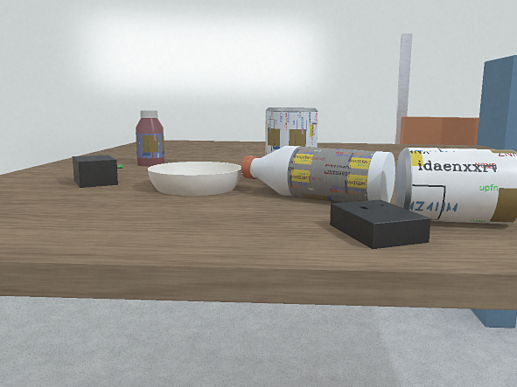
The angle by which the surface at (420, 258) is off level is 0 degrees.
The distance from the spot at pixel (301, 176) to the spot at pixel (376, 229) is 6.9in.
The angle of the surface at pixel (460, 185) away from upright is 10 degrees.
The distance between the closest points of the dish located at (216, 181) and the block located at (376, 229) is 7.1in.
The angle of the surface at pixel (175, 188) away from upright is 27 degrees.
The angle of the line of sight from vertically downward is 78 degrees.
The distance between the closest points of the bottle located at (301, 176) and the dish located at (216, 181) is 0.2in.
